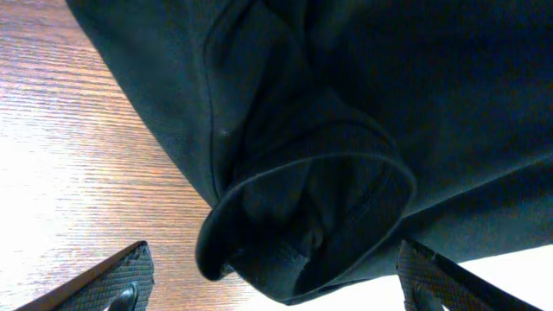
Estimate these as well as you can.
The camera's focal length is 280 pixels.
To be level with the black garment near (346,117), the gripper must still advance 0.04 m.
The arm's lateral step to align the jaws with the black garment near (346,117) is 0.03 m to the right.
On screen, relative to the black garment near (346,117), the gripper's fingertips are lower.
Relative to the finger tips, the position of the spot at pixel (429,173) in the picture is higher.
